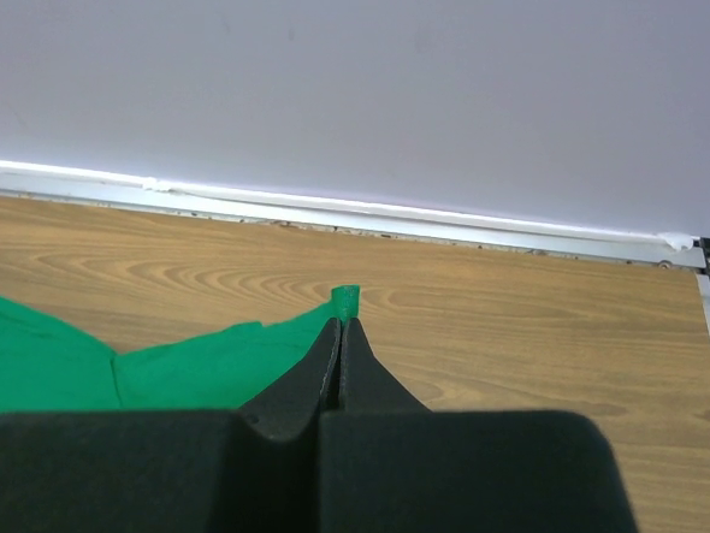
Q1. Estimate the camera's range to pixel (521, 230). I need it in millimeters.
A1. 448 millimeters.

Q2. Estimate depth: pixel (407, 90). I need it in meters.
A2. 0.355 meters.

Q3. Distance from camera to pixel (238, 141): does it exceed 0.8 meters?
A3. No.

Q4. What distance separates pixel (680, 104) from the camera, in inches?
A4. 12.7 inches.

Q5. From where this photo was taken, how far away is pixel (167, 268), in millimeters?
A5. 434 millimeters.

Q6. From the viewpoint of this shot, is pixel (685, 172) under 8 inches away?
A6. No.

